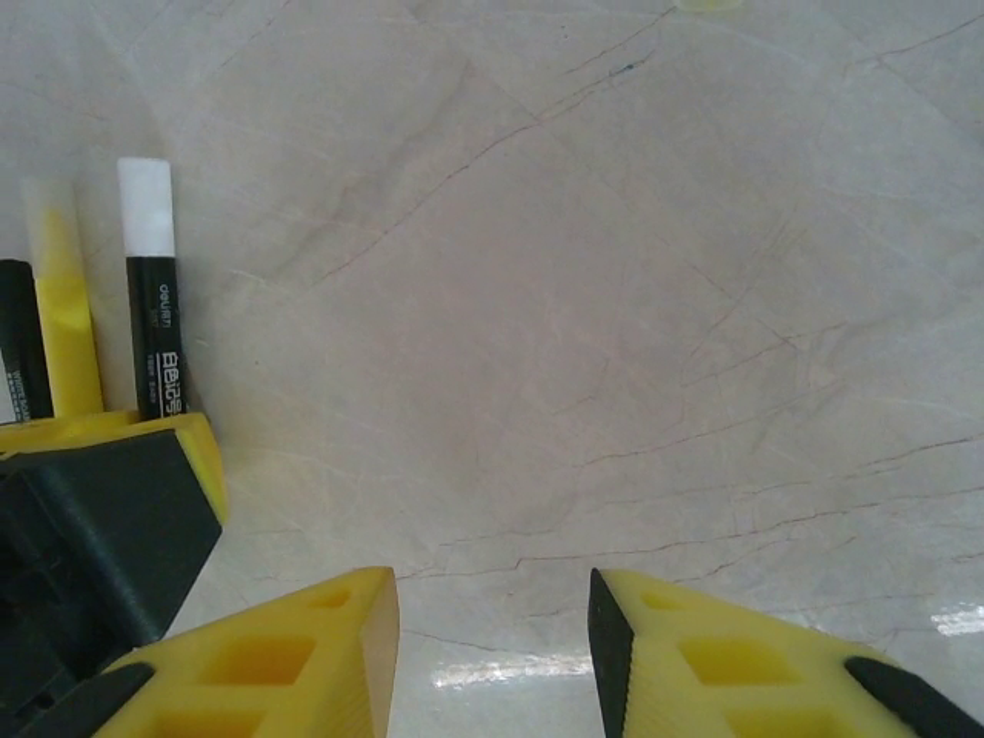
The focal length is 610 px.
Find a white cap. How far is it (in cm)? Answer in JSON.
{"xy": [145, 177], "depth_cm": 19.4}
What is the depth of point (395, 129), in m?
0.172
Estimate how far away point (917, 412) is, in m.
0.136
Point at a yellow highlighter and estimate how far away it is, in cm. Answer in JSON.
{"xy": [49, 200], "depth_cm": 22.6}
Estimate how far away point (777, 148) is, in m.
0.138
